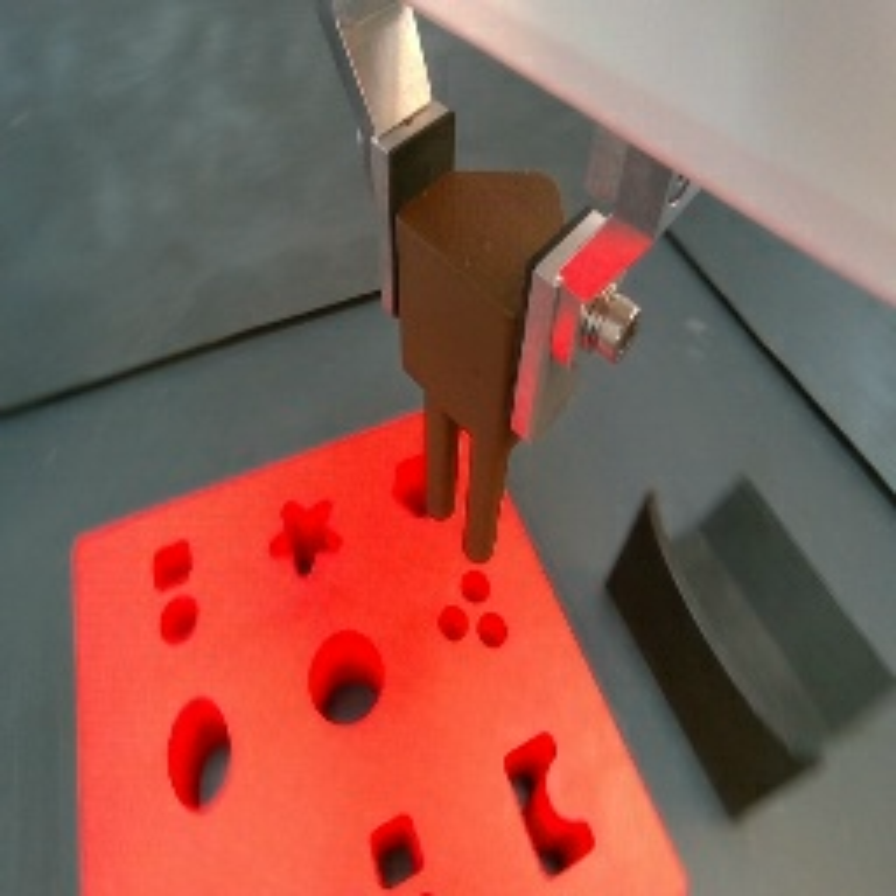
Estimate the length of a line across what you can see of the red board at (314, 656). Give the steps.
True size ~ 24.3 cm
Edge pixels: (78, 656), (579, 656)
Size in pixels = 579 - 78 = 501 px
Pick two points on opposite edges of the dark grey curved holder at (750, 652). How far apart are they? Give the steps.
True size ~ 10.9 cm
Edge pixels: (658, 679), (815, 575)
Size in pixels = sqrt((815 - 658)**2 + (679 - 575)**2) = 188 px
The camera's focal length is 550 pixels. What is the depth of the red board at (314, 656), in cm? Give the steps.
Depth = focal length * true size / size in pixels = 550 * 24.3 / 501 = 26.7 cm
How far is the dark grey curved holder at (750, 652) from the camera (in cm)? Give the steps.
Depth = focal length * true size / size in pixels = 550 * 10.9 / 188 = 31.9 cm
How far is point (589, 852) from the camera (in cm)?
23.9
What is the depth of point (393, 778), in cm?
24.3
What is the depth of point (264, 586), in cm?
28.3
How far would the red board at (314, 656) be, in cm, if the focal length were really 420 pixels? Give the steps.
Depth = focal length * true size / size in pixels = 420 * 24.3 / 501 = 20.4 cm
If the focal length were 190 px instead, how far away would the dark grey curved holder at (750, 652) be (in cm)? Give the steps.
Depth = focal length * true size / size in pixels = 190 * 10.9 / 188 = 11.0 cm
